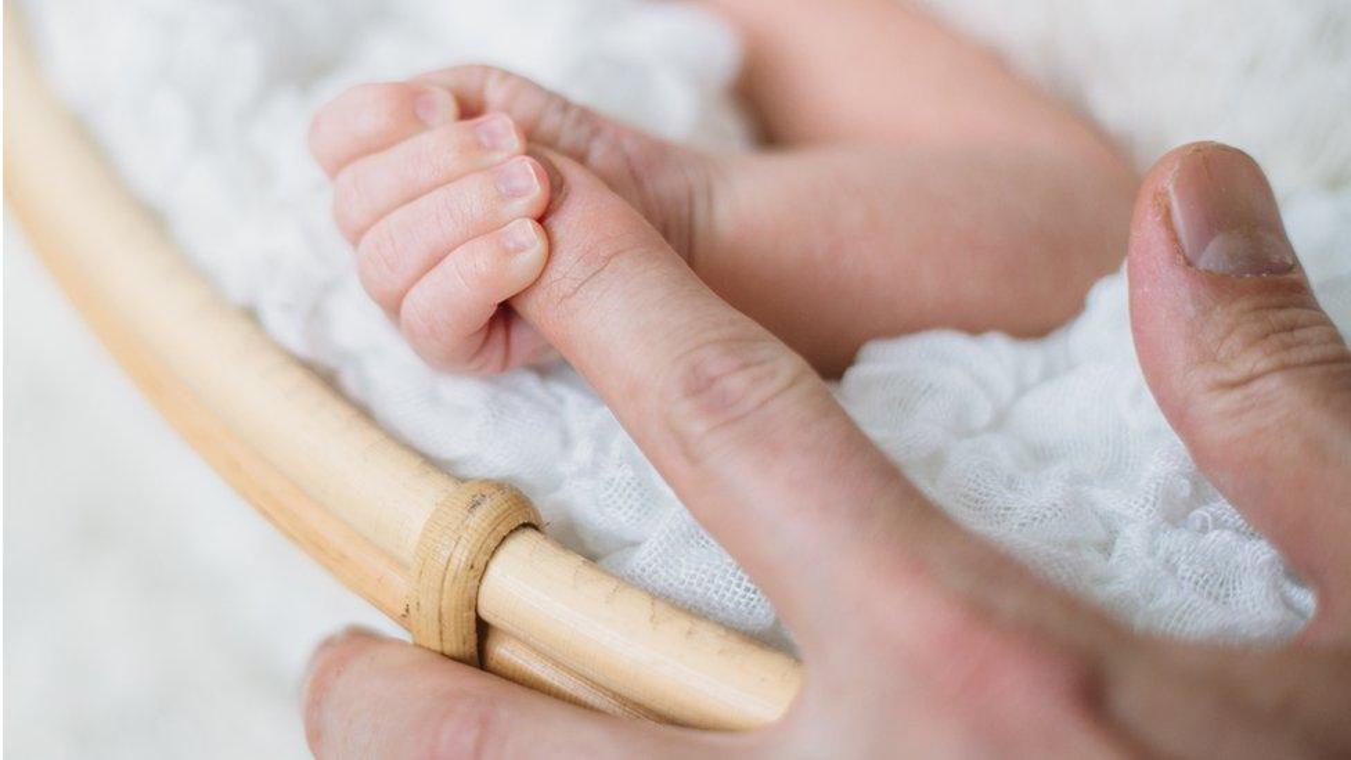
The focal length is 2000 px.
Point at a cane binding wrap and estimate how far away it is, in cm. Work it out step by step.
Pixel: (460, 564)
Edge pixels: (429, 648), (490, 481)
Apparent span = sqrt((490 - 429)^2 + (648 - 481)^2) = 178 px
True span ≈ 2.4 cm
Depth = focal length * true span / apparent span = 2000 * 2.4 / 178 = 27.0 cm
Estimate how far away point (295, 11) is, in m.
0.387
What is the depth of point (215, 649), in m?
0.359
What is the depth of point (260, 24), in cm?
37.5
